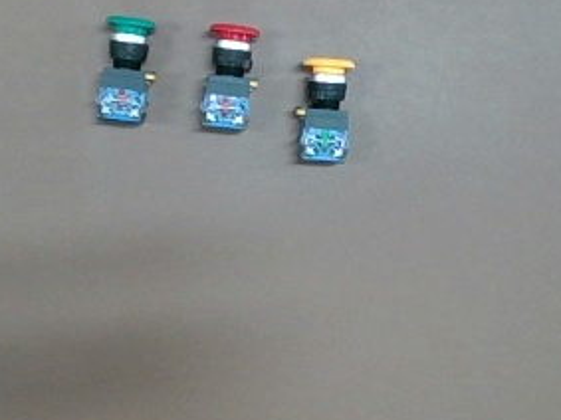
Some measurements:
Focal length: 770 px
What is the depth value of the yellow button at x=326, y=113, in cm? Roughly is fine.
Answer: It's roughly 57 centimetres from the lens.
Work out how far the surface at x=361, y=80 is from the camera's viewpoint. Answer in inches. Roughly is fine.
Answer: The depth is 24 inches.
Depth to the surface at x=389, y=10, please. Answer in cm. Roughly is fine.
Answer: It's about 60 centimetres away.
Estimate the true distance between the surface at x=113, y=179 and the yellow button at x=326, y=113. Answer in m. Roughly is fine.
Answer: About 0.17 metres, straight-line.
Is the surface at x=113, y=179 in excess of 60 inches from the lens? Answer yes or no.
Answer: no
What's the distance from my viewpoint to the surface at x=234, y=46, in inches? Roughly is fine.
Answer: 22 inches.
